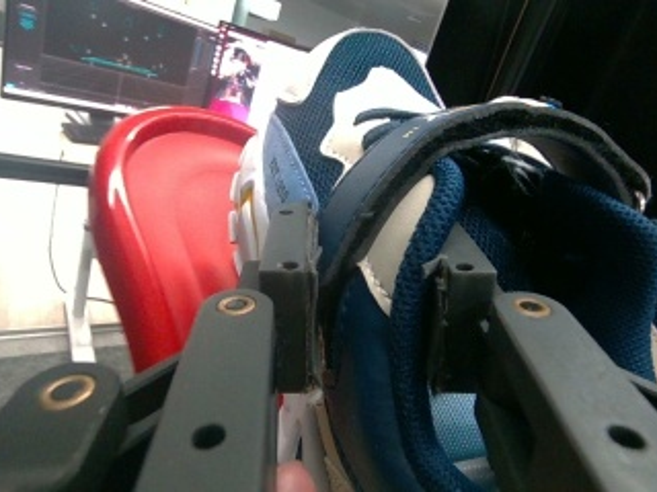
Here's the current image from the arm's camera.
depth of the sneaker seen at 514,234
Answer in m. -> 0.13 metres
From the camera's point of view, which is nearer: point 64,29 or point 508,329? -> Point 508,329
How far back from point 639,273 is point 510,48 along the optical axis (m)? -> 1.25 metres
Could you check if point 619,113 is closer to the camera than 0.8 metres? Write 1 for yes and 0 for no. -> 0
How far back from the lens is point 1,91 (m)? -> 1.19 metres
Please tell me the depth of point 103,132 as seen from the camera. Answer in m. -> 1.37 metres
